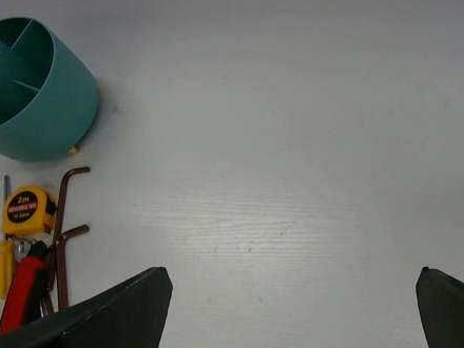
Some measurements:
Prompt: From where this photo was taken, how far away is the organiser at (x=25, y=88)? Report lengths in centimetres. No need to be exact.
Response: 43 centimetres

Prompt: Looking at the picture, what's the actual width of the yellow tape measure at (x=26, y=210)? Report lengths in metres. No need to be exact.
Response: 0.06 metres

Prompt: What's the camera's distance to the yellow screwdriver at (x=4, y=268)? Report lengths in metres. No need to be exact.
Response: 0.46 metres

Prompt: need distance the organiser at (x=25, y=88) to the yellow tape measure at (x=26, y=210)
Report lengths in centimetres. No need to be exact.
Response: 13 centimetres

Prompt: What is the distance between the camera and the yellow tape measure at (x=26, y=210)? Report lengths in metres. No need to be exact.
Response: 0.46 metres

